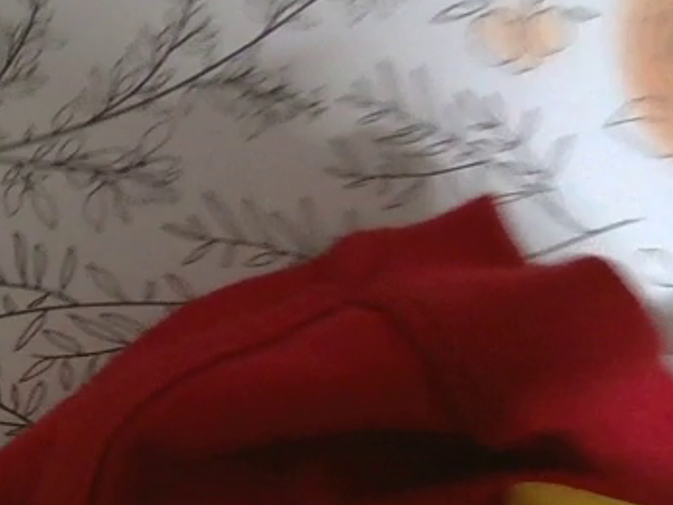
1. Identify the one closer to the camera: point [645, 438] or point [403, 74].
Point [645, 438]
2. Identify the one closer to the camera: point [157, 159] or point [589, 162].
Point [157, 159]
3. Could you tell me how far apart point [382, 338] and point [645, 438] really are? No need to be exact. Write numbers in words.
Four centimetres
